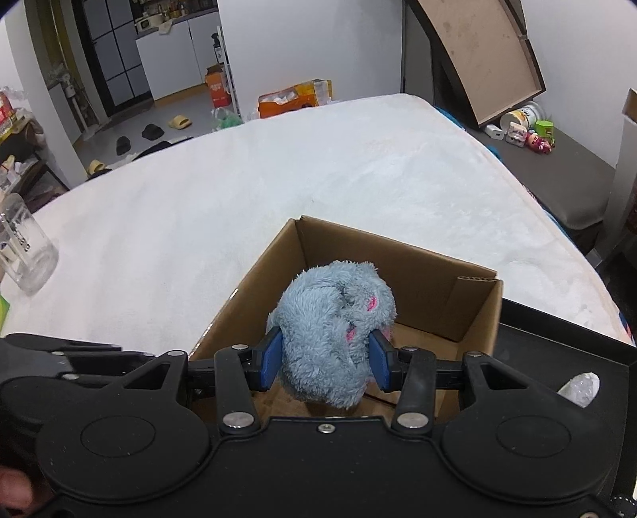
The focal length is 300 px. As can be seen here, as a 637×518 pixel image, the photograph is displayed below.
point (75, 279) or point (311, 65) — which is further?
point (311, 65)

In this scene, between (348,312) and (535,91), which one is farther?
(535,91)

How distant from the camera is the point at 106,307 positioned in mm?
299

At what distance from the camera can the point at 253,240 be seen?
346 mm

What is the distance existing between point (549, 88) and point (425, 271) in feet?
2.863

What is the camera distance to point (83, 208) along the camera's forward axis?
1.486 feet

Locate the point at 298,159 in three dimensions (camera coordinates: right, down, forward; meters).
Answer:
(-0.044, -0.167, 0.453)

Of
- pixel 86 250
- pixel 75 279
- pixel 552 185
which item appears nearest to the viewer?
pixel 75 279

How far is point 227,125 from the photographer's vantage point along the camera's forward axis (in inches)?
50.28

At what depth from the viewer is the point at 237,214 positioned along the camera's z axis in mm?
380

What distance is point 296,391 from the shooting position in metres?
0.132

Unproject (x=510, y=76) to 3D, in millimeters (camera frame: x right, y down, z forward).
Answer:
(462, -471, 528)

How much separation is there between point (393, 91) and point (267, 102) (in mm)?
760

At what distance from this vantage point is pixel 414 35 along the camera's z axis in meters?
1.121

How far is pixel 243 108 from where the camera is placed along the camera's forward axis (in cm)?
131.6

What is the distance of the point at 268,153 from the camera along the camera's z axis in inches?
18.64

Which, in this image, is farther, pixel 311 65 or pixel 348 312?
pixel 311 65

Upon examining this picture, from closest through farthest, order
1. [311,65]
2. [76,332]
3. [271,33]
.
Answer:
[76,332] < [271,33] < [311,65]

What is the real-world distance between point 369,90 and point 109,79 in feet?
8.795

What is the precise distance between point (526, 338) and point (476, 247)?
0.120 metres

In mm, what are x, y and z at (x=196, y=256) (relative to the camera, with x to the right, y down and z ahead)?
(-159, -10, 339)

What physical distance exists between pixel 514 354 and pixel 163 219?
476mm

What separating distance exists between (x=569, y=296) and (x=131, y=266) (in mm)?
544
